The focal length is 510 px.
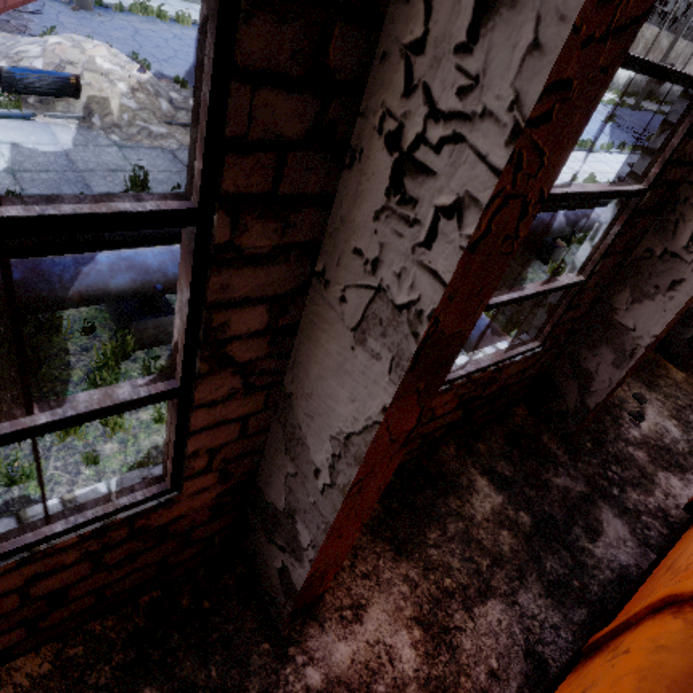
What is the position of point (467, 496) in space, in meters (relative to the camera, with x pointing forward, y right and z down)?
(5.87, 1.42, 1.74)

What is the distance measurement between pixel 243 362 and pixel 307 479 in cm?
94

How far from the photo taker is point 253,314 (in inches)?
109

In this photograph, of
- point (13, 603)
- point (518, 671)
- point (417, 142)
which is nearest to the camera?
point (417, 142)

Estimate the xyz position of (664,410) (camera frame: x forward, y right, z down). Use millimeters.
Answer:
(8213, 5342, 1075)

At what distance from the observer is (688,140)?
15.0 feet

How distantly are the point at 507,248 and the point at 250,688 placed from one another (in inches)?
151

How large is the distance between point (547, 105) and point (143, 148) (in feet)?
36.1

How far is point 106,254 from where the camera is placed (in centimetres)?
603

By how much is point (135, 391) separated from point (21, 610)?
1815mm

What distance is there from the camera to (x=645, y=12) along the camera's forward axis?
1649 mm

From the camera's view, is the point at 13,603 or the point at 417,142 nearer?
the point at 417,142

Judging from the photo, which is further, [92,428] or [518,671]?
[92,428]

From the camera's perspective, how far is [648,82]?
38.7 m

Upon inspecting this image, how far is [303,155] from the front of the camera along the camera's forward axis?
7.44 ft

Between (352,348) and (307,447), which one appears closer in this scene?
(352,348)

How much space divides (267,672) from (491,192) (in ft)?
13.3

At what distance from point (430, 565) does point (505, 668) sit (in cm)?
113

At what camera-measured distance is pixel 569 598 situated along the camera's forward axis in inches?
209

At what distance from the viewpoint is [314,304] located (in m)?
2.88

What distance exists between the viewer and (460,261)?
2025 millimetres

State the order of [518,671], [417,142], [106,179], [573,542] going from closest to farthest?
1. [417,142]
2. [518,671]
3. [573,542]
4. [106,179]

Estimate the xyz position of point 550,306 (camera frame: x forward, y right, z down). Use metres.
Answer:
(5.97, 2.44, -0.48)
